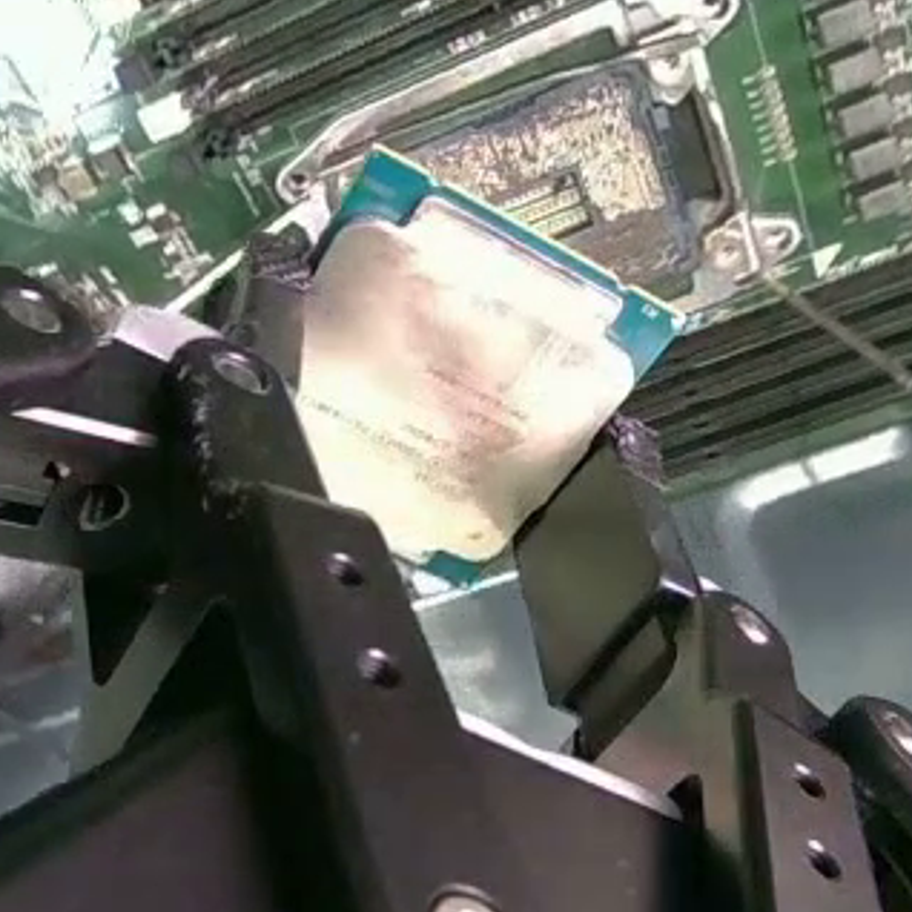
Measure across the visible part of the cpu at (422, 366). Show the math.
Actual span ≈ 4.2 cm
Endpoints: (302, 298), (581, 457)
Span in pixels = sqrt((581 - 302)^2 + (457 - 298)^2) = 321 px
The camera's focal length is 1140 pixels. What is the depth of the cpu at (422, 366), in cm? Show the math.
Distance from the camera = focal length * actual span / span in pixels = 1140 * 4.2 / 321 = 14.9 cm
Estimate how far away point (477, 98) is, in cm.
23.8
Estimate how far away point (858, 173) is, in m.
0.24
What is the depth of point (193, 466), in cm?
9.9
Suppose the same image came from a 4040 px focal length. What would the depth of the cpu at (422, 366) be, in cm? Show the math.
Distance from the camera = focal length * actual span / span in pixels = 4040 * 4.2 / 321 = 52.9 cm
